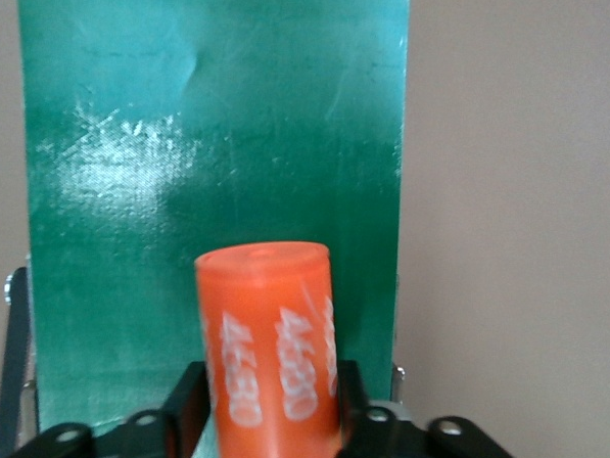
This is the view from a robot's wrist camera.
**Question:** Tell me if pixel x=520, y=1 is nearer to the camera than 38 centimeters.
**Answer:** Yes

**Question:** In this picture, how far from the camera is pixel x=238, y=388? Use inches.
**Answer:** Its depth is about 4.6 inches.

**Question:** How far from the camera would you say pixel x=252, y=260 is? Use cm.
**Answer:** It's roughly 12.2 centimeters from the lens.

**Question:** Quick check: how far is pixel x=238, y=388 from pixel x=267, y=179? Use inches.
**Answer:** Looks like 3.2 inches.

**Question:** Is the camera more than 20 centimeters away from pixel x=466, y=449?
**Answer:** No

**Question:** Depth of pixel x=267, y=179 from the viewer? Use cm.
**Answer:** Its depth is about 16.1 centimeters.

